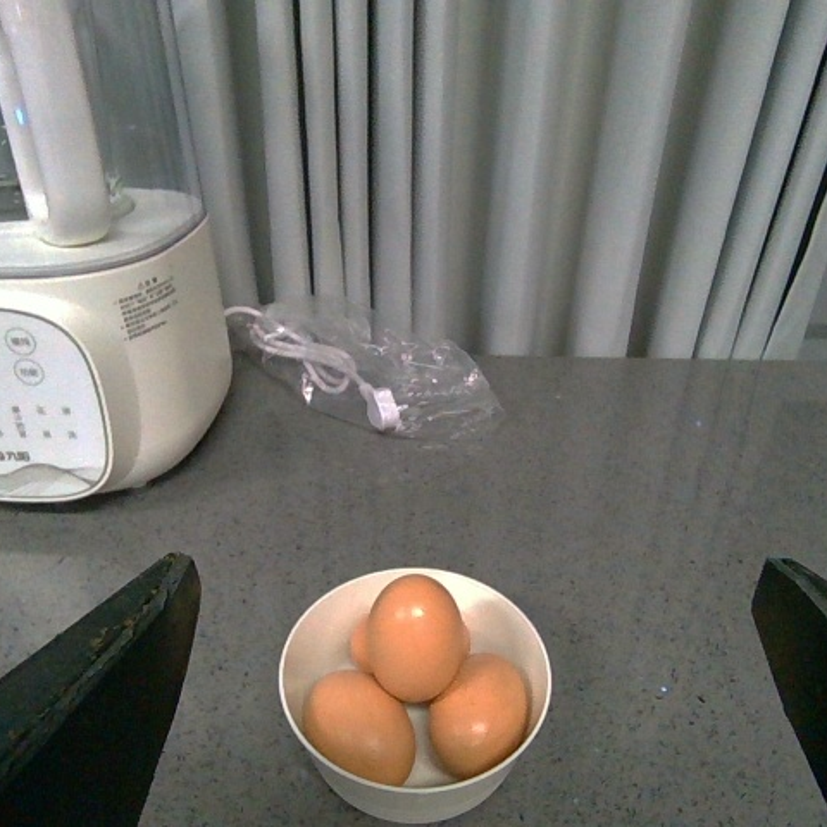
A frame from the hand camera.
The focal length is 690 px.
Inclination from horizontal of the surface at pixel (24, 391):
89 degrees
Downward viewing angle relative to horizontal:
30 degrees
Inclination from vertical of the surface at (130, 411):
2 degrees
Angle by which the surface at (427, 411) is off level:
35 degrees
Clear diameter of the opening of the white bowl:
0.111 m
